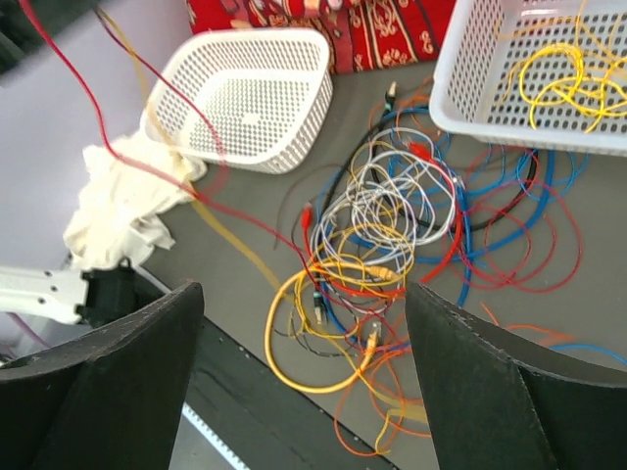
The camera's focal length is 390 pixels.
What's the distance from my viewpoint to the spot at <245, 234>? Answer in cm. Answer in a sentence. Answer: It's 62.6 cm away.
Report the depth value at the spot at <159, 280>. Answer in cm. Answer in a sentence. Answer: It's 67.5 cm away.
Report the depth value at the spot at <463, 442>. Answer in cm. Tell me briefly. Answer: About 9.3 cm from the camera.
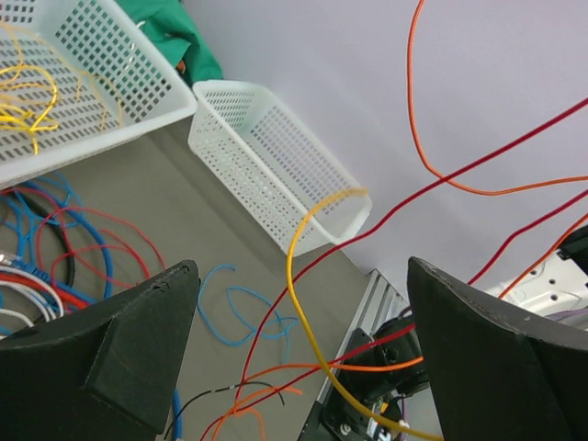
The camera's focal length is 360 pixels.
What's the distance from my viewpoint to the spot at <277, 96>? Answer in cm. Answer in a sentence. Answer: It's 76.5 cm away.
Report the depth value at the spot at <35, 225>. Answer in cm. Answer in a sentence. Answer: It's 36.1 cm away.
Report the depth value at the spot at <127, 370>. Answer in cm. Tell me briefly. Answer: About 9.0 cm from the camera.
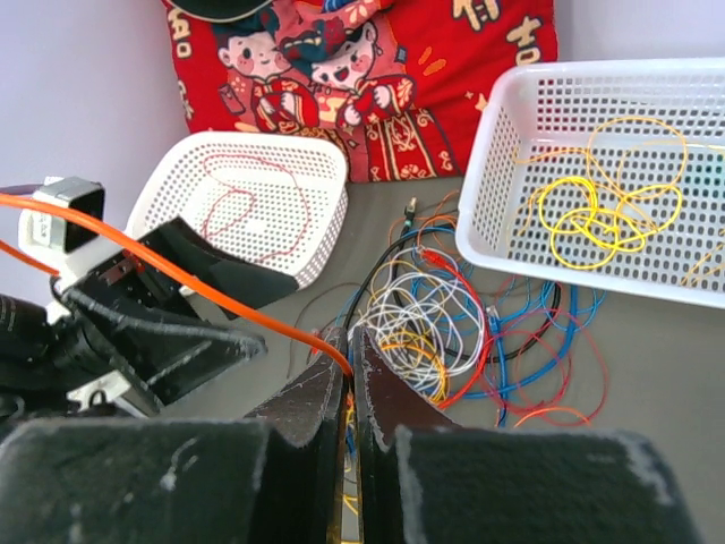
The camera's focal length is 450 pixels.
What's the distance from my viewpoint to the spot at <670, 126>? Answer in cm. Answer in a sentence. Answer: It's 53.0 cm away.
Report the depth value at the spot at <505, 286>. Answer in cm. Answer in a sentence. Answer: It's 56.8 cm away.
Report the depth value at the spot at <578, 498>. Answer in cm. Tell me briefly. Answer: About 3.1 cm from the camera.
